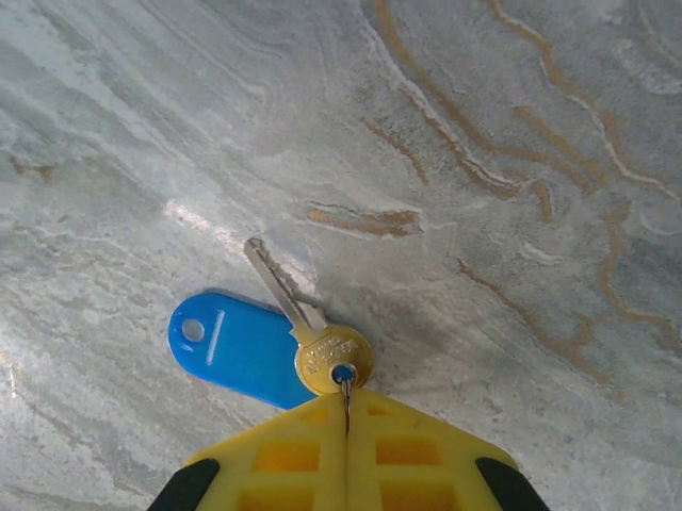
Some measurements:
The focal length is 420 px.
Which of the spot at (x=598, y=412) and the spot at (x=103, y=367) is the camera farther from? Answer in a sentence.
The spot at (x=103, y=367) is deeper.
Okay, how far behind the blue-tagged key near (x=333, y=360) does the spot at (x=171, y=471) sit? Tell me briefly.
0.029 m.
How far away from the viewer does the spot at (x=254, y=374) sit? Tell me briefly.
0.101 m, roughly.
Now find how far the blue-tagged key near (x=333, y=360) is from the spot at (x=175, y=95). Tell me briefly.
About 0.067 m.
